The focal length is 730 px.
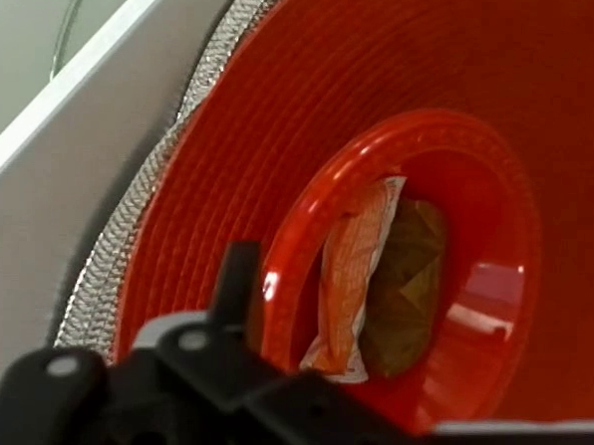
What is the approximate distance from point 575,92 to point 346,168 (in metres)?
0.203

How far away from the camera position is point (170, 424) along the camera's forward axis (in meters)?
0.118

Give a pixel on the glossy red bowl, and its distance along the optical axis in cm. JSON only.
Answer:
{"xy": [482, 210], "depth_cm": 29.2}

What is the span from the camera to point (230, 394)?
0.101 m

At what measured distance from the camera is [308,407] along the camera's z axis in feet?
0.307

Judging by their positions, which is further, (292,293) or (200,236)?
(200,236)

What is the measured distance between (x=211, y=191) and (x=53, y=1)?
0.268 metres

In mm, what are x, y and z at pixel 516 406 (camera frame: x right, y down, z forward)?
(121, 101, 406)

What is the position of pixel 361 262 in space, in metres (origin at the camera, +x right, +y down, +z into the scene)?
(0.025, 0.015, 0.288)

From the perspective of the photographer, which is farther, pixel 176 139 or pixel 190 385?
pixel 176 139

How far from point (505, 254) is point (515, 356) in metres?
0.045

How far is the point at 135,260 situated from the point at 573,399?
1.025 ft

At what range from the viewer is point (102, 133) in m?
0.244

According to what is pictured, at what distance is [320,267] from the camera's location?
284mm

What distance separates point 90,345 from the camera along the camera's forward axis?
9.98 inches

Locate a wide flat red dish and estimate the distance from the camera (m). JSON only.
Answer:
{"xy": [582, 71], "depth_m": 0.373}

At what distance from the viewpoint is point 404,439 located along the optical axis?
0.088 metres

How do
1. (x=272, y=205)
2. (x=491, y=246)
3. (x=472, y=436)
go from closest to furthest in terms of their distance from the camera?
(x=472, y=436)
(x=272, y=205)
(x=491, y=246)

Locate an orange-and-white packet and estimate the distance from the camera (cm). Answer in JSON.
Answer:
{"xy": [350, 280], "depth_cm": 28.8}

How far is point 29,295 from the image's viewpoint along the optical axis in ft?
0.801
